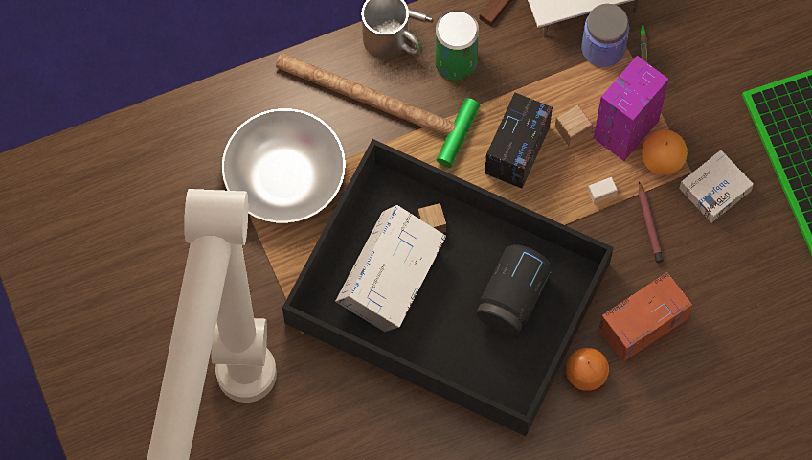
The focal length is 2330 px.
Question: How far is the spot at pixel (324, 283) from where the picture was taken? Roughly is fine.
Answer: 3.5 m

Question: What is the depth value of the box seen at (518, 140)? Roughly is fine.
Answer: 3.5 m

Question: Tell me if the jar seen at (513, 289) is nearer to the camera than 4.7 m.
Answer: yep

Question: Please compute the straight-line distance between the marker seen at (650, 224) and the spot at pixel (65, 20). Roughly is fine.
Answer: 1.5 m

